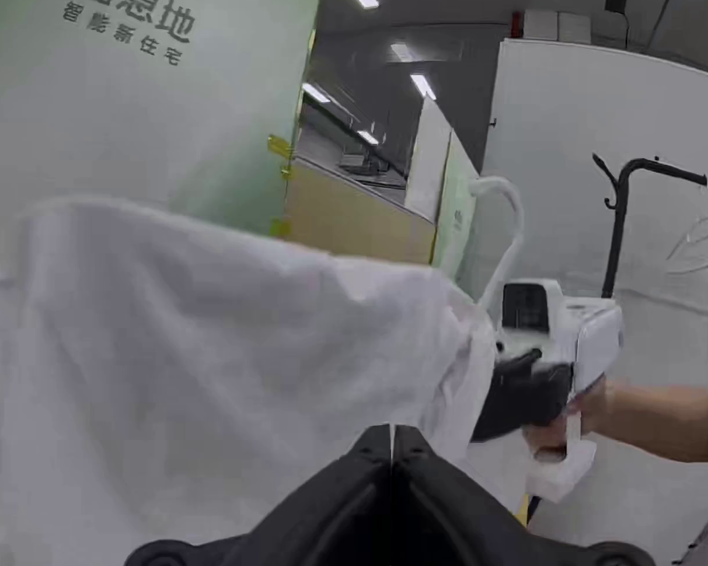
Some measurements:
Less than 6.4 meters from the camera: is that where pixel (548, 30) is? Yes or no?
Yes
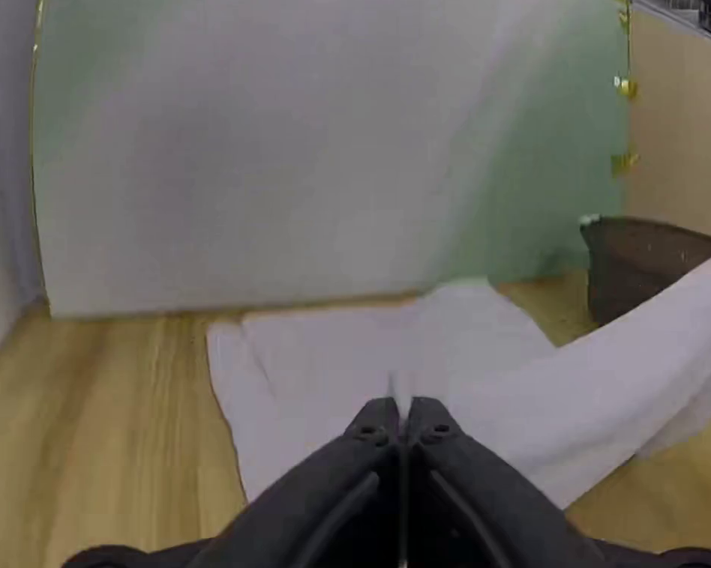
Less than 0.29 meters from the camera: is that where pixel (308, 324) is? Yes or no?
No
